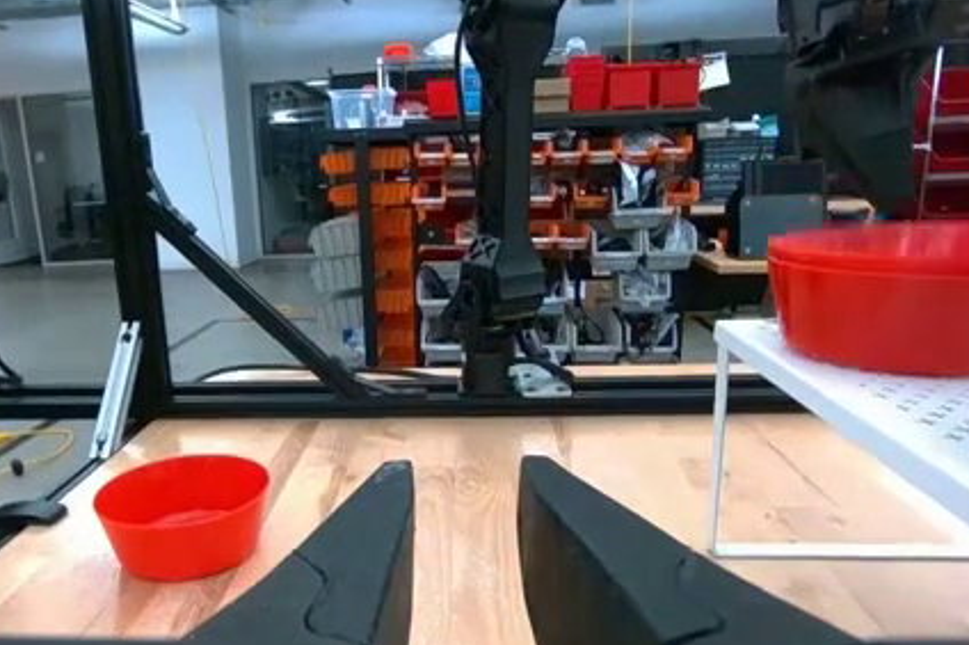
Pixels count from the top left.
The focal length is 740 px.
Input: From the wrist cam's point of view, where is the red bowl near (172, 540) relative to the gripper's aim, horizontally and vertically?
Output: Jog 144 millimeters to the left and 212 millimeters down.
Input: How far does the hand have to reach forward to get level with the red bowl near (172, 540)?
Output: 296 millimeters in the pointing direction.
